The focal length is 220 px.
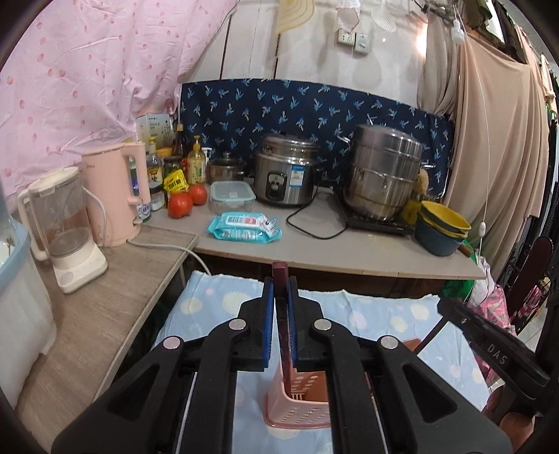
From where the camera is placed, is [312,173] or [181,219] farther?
[312,173]

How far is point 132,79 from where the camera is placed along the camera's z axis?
0.522 meters

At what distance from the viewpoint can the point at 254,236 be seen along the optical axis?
0.580 m

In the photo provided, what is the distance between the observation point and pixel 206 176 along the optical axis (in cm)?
91.7

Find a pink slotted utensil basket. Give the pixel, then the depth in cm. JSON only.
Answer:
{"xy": [297, 409], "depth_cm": 15.9}

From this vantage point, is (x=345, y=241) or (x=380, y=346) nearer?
(x=380, y=346)

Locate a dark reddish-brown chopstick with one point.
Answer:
(280, 276)

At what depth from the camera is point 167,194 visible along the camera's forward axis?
671mm

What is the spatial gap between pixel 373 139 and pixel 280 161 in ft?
1.065

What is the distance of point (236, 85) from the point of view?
83.6 cm

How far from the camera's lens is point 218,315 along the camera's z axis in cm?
36.7

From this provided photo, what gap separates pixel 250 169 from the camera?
102.7 centimetres

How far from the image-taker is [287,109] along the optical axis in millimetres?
880

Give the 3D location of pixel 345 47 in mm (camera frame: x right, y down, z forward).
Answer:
(337, -931, 786)

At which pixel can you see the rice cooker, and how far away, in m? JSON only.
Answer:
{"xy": [285, 175], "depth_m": 0.734}

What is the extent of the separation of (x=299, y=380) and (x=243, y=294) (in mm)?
237

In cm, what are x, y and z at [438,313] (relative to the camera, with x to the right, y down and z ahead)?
(15.6, 8.5, 15.6)

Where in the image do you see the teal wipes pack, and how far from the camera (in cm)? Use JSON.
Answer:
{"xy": [244, 227], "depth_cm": 57.4}

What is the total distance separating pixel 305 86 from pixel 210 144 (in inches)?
21.84

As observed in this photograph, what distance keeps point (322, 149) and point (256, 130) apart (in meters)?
0.328

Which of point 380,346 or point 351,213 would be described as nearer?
point 380,346

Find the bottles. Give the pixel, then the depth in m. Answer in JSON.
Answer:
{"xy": [196, 164], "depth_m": 0.833}
